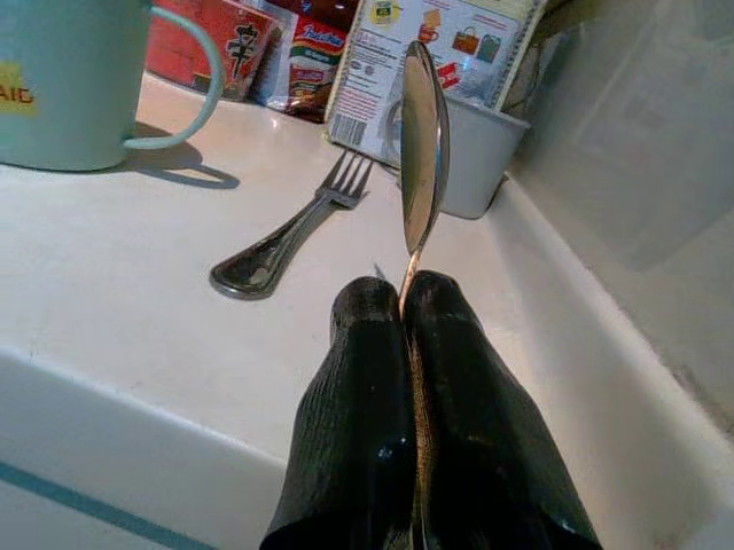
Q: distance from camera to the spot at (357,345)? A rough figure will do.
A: 73 mm
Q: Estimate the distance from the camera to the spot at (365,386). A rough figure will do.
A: 64 mm
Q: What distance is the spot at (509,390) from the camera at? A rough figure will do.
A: 66 mm
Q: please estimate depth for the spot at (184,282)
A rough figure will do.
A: 145 mm
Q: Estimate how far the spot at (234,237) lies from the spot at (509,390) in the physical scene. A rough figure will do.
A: 141 mm
